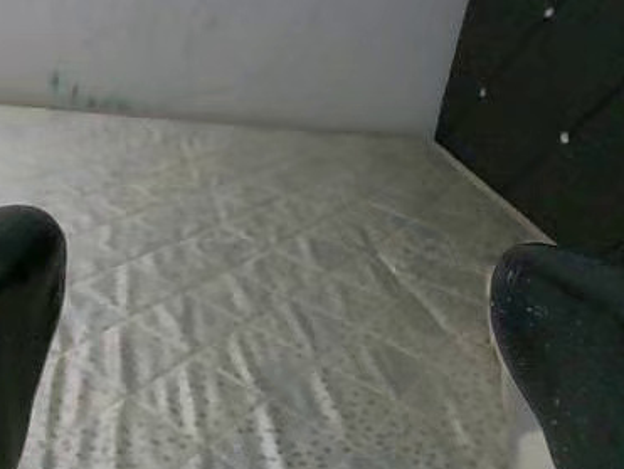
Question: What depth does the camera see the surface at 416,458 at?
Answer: It's 67.8 cm away.

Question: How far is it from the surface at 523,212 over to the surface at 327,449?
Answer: Straight line: 75.0 cm.

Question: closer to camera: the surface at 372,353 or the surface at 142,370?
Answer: The surface at 142,370 is in front.

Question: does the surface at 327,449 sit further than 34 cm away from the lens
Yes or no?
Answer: yes

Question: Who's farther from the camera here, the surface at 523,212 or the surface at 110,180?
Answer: That would be the surface at 523,212.

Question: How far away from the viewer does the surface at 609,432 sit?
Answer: The depth is 8.1 cm.

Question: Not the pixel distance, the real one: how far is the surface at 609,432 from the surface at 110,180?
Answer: Approximately 107.7 cm.

